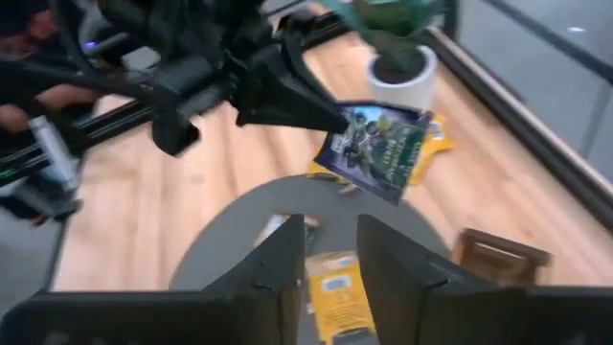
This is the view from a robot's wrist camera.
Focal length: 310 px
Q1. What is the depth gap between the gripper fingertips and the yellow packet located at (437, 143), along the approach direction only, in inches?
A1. 12.4 in

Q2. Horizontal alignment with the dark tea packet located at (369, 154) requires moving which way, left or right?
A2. right

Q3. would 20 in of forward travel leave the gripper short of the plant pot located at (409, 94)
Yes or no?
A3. no

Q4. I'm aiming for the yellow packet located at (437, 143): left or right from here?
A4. right

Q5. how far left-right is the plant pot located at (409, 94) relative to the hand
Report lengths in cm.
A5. right 13.3 cm

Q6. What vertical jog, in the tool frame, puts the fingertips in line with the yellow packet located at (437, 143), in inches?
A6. down 2.1 in

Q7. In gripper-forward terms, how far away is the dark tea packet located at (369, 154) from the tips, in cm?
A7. 11.9 cm

